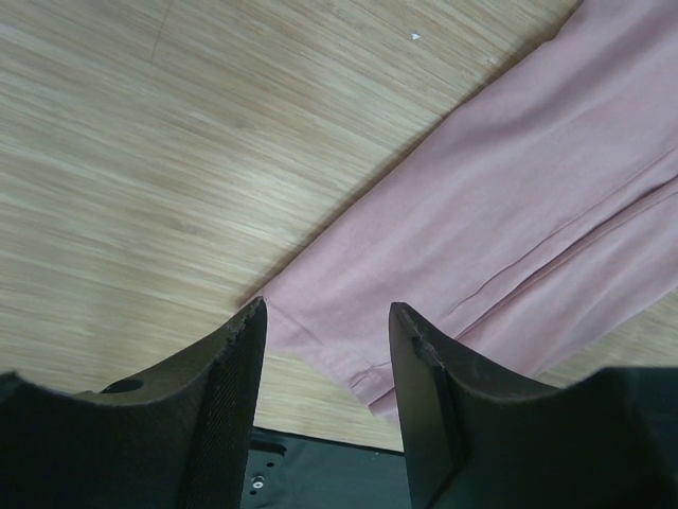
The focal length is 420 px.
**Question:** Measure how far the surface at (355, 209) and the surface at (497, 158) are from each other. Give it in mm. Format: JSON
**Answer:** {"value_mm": 88}

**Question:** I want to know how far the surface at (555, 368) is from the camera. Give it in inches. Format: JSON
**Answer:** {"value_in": 14.2}

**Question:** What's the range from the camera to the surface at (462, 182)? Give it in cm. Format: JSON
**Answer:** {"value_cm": 24.8}

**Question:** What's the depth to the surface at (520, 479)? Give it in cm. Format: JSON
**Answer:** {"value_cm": 5.5}

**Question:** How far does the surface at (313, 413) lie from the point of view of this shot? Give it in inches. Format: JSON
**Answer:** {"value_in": 13.3}

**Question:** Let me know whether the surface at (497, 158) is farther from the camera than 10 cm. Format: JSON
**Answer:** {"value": true}

